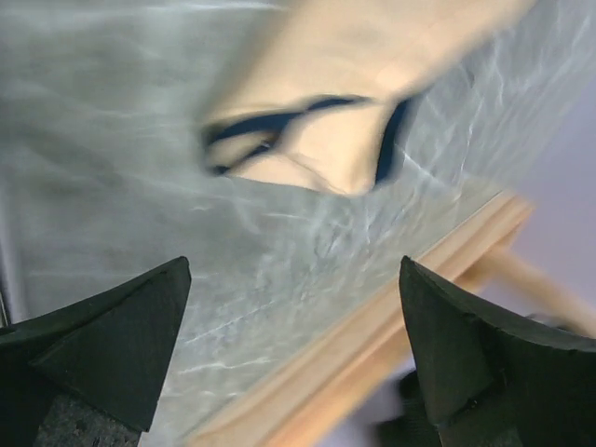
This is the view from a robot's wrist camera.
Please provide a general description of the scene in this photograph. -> A beige item with dark blue bands lies on a mottled grey surface. A light wooden edge or frame runs diagonally across the lower right, with a blurred pale area beyond it. Two dark gripper fingers extend into view from the lower left and lower right corners.
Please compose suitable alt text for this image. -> A blurred view between two dark gripper fingers of a beige item with dark blue bands on a grey surface.
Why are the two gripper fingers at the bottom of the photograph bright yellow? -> They are not yellow; they are dark grey or black.
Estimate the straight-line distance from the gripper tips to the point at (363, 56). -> 0.128 meters
